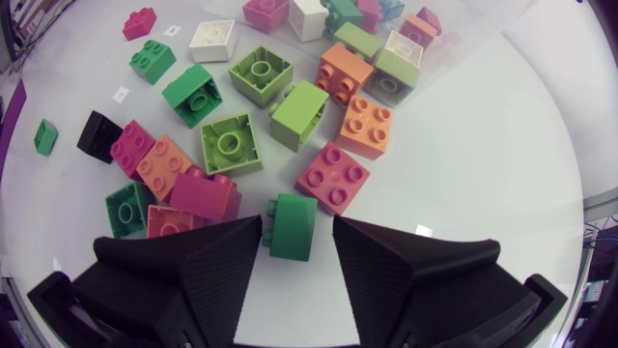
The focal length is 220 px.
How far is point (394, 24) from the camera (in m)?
0.092
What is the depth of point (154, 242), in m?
0.058
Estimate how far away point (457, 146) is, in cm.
15.7
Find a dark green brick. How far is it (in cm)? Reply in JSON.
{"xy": [293, 225], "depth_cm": 10.2}
